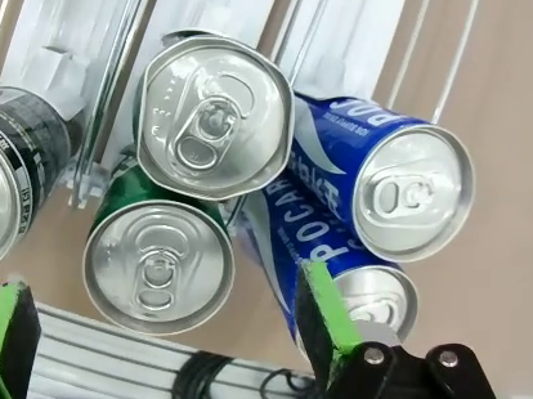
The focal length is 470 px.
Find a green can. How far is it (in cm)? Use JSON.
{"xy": [157, 272], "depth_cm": 15.1}
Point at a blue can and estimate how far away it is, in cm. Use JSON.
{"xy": [386, 170], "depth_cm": 15.1}
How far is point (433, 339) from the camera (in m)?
0.347
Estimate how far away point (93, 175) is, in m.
0.275
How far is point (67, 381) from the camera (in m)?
0.487
